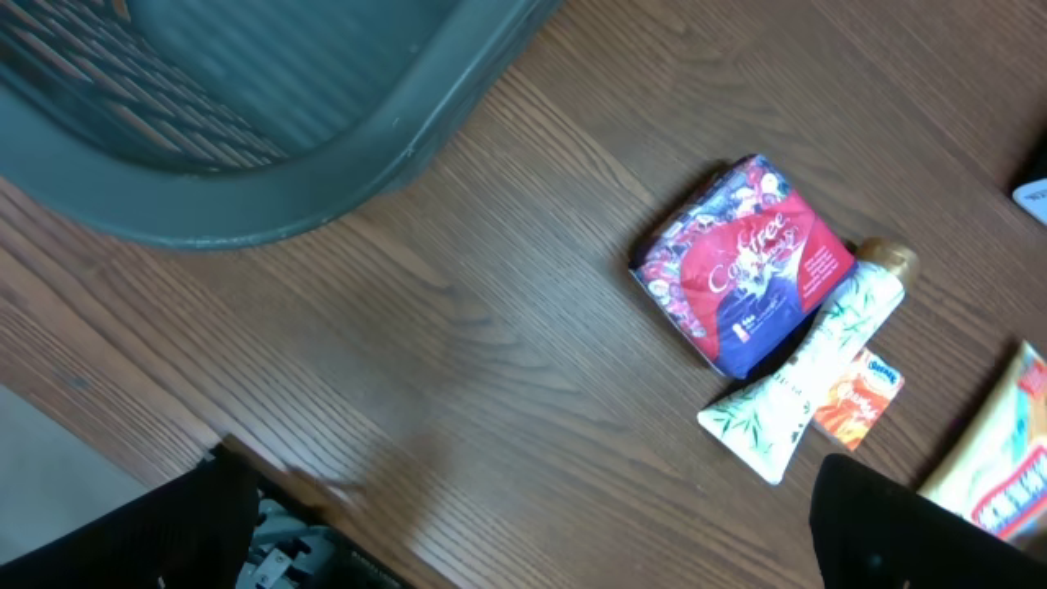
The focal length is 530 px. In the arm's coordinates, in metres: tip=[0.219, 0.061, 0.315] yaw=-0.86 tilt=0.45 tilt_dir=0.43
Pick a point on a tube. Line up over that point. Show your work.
Tube: pixel (758, 419)
Where the gripper would land: (469, 327)
Offset right in the picture ≈ 0.218 m
Offset up in the picture ≈ -0.065 m
Picture right, in the arm's axes = (cos(yaw), sin(yaw)) = (cos(-0.86), sin(-0.86)) = (0.652, -0.758)
Picture up, in the arm's axes = (-sin(yaw), cos(yaw)) = (0.758, 0.652)
Move = offset right × picture right + offset up × picture up = 0.218 × (0.652, -0.758) + (-0.065) × (0.758, 0.652) = (0.093, -0.208) m
New position = tip + move = (0.219, 0.061) + (0.093, -0.208) = (0.312, -0.147) m
Distance to move = √(0.093² + (-0.208)²) = 0.228 m
Lined up to begin with (within 0.02 m)? 0.228 ≥ 0.02, so no
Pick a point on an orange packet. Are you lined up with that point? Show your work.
Orange packet: pixel (867, 386)
Where the gripper would land: (469, 327)
Offset right in the picture ≈ 0.320 m
Offset up in the picture ≈ -0.044 m
Picture right, in the arm's axes = (cos(yaw), sin(yaw)) = (cos(-0.86), sin(-0.86)) = (0.652, -0.758)
Picture up, in the arm's axes = (-sin(yaw), cos(yaw)) = (0.758, 0.652)
Move = offset right × picture right + offset up × picture up = 0.320 × (0.652, -0.758) + (-0.044) × (0.758, 0.652) = (0.175, -0.271) m
New position = tip + move = (0.219, 0.061) + (0.175, -0.271) = (0.394, -0.210) m
Distance to move = √(0.175² + (-0.271)²) = 0.323 m
Lined up (within 0.02 m)? 0.323 ≥ 0.02, so no
